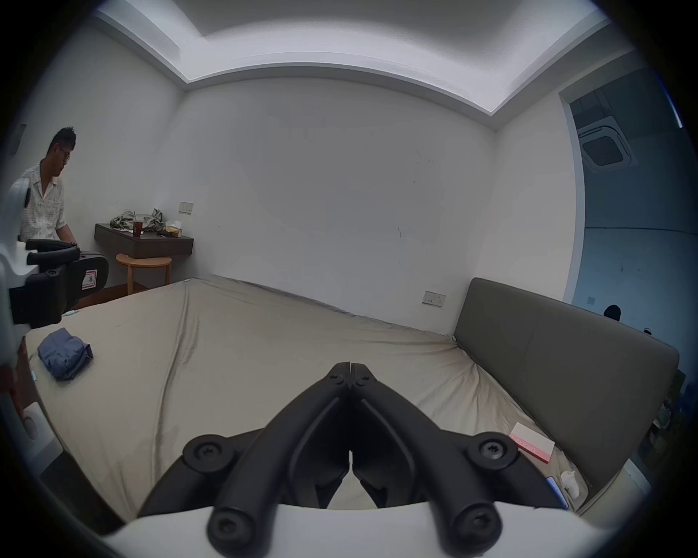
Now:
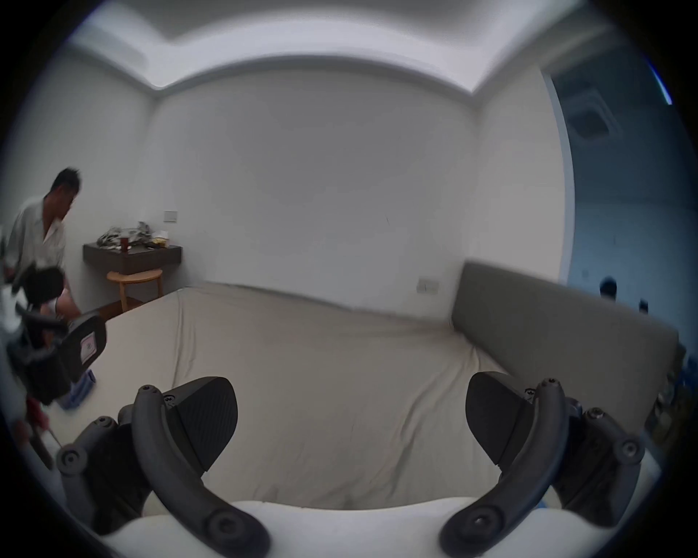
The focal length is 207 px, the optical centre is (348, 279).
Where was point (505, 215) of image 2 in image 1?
[514, 234]
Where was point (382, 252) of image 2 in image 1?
[390, 262]
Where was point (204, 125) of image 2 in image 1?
[226, 121]
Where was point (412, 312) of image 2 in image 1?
[415, 324]
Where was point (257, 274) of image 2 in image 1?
[265, 273]
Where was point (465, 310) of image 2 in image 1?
[468, 326]
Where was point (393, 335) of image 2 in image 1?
[395, 345]
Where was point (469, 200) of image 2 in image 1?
[480, 217]
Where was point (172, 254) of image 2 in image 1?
[183, 244]
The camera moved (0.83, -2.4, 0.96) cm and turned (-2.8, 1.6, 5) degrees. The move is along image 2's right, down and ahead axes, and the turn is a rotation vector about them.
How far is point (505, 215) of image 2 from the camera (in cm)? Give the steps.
Same point in image 1: (514, 234)
Lens distortion: too large to triangulate
Depth: about 105.4 cm
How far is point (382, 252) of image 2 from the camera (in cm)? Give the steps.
Same point in image 1: (390, 262)
Lens distortion: small
Without the rotation = (390, 262) rotated by (2.8, -1.6, -5) degrees = (382, 249)
Parallax in y = 249 - 252 = -3 px, too small to triangulate
Depth: about 143.9 cm
